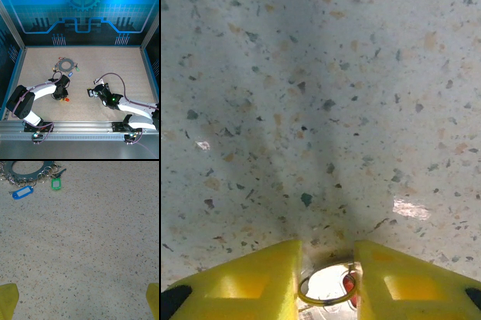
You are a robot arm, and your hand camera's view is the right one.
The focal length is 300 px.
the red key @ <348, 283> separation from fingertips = 1.5 centimetres
